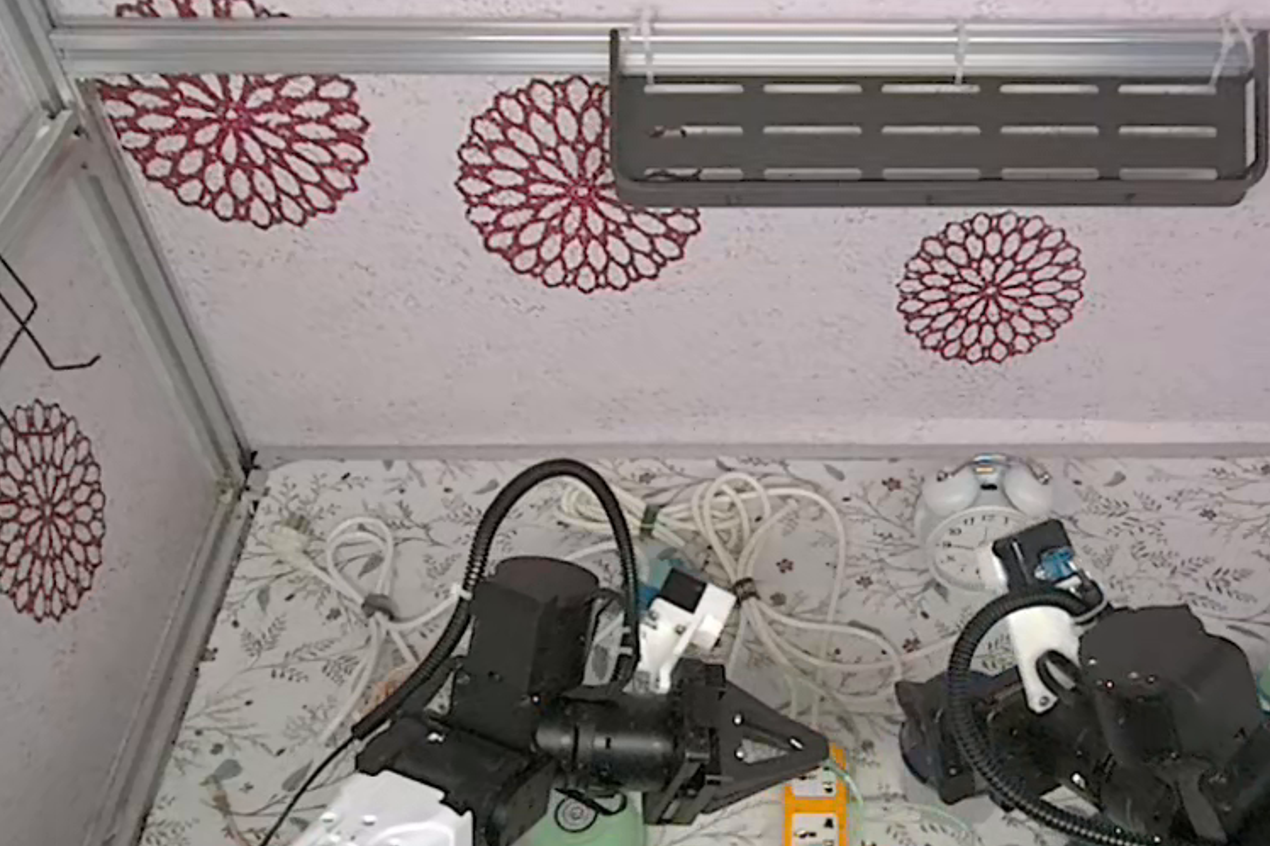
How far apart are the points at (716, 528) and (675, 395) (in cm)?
18.0
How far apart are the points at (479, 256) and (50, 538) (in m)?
0.414
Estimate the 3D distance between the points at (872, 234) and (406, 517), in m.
0.504
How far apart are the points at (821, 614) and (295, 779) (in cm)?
45.5
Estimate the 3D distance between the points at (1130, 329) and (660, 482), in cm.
46.8
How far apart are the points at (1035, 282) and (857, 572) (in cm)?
31.0
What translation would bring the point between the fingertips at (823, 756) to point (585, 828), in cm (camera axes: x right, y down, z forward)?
-15.8, 6.3, 9.9
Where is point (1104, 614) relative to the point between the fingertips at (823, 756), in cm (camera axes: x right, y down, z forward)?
13.3, -9.0, -14.4
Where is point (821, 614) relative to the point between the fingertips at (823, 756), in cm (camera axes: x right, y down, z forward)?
1.1, -7.5, 35.1
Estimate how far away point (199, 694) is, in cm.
106.7
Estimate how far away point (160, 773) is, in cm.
103.0
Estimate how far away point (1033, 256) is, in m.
1.126
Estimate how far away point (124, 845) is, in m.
0.996
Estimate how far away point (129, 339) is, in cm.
111.2
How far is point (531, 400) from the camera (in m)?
1.241
